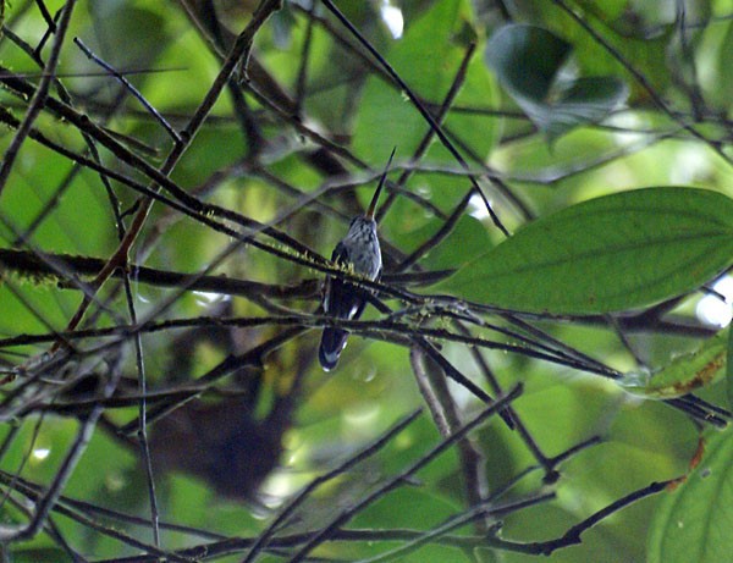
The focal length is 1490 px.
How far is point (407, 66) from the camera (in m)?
0.699
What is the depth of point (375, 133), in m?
0.684
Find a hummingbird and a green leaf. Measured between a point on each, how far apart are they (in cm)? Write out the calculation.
Hummingbird: pixel (342, 290), depth ~ 74.0 cm
Green leaf: pixel (545, 82), depth ~ 66.5 cm
Difference in the image plane ~ 13.1 cm
Depth difference = 74.0 - 66.5 = 7.5 cm
Total distance = sqrt(difference in the image plane**2 + depth difference**2) = sqrt(13.1**2 + 7.5**2) = 15.1 cm
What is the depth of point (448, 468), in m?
0.684
